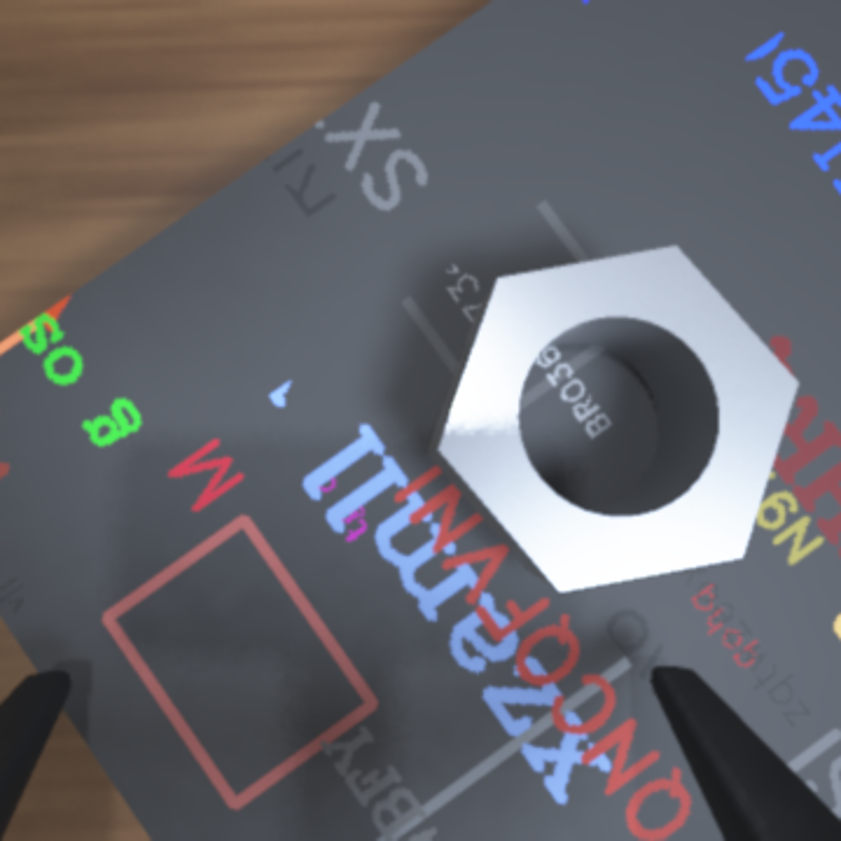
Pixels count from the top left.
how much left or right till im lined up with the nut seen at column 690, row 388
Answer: right: 4.3 centimeters
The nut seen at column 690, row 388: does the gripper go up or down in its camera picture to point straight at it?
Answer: up
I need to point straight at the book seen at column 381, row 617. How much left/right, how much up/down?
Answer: right: 0.3 centimeters / up: 0.2 centimeters
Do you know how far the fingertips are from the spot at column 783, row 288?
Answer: ~8.3 centimeters
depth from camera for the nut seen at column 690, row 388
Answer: ~10.5 centimeters
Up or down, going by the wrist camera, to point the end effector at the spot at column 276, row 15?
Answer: up
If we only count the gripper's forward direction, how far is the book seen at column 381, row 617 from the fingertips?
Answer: ~1.1 centimeters
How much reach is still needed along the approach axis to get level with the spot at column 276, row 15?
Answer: ~7.1 centimeters
